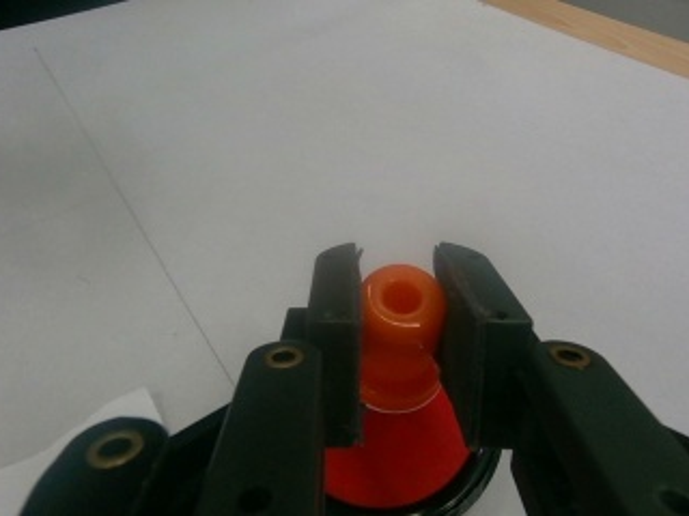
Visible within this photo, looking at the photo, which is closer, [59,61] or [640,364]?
[640,364]

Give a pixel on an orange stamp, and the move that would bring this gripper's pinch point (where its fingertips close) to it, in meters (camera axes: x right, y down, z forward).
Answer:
(397, 312), offset (-0.001, 0.004, -0.021)

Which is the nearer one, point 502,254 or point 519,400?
point 519,400

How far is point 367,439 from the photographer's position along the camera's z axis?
125 mm

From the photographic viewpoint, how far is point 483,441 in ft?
0.248

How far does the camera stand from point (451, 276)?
0.086 metres

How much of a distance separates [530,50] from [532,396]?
0.295 meters

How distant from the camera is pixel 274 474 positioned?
48 mm

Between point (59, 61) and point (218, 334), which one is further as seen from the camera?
point (59, 61)

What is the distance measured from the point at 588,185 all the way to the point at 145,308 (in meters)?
0.192

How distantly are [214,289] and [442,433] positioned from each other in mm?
99

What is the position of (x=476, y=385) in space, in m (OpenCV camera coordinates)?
(0.021, 0.020, 0.073)

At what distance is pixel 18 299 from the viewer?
17.9 centimetres

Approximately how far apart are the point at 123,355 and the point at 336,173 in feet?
0.392

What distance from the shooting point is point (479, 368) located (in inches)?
2.85

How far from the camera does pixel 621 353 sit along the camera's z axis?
0.150 metres

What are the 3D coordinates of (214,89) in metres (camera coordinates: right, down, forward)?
(-0.078, -0.101, 0.281)

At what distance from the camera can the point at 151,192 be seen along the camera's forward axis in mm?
218
